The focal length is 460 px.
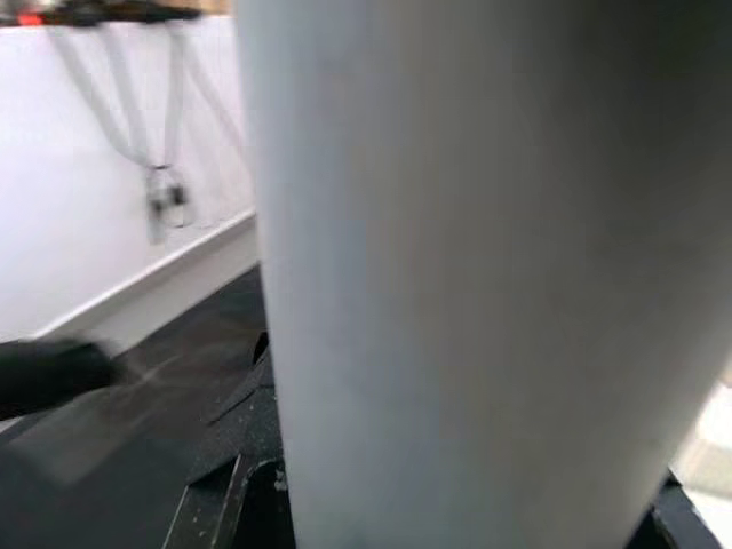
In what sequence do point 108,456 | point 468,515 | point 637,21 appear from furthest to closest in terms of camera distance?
point 108,456, point 468,515, point 637,21

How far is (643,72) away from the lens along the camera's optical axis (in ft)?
0.139

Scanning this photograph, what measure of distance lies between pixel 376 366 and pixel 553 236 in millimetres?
24

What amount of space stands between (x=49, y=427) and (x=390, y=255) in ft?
0.976

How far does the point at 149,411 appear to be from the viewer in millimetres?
277

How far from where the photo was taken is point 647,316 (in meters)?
0.049

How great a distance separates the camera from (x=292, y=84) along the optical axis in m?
0.048

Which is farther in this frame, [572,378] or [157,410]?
[157,410]

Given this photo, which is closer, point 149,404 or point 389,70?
point 389,70

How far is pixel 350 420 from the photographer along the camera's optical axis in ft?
0.192

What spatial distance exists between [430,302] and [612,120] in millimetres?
25

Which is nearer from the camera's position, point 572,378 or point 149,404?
point 572,378

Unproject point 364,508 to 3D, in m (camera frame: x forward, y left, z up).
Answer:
(0.063, 0.001, -0.032)

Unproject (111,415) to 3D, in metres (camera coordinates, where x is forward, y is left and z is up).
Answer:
(0.273, 0.152, -0.086)

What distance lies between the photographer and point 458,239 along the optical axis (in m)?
0.047

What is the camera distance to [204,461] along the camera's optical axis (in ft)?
0.226

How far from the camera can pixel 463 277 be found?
0.048 metres

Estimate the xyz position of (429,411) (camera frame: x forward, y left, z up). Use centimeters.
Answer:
(5.5, -0.7, -1.7)

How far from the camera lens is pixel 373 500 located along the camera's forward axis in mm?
63

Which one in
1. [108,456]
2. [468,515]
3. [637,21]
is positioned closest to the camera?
[637,21]
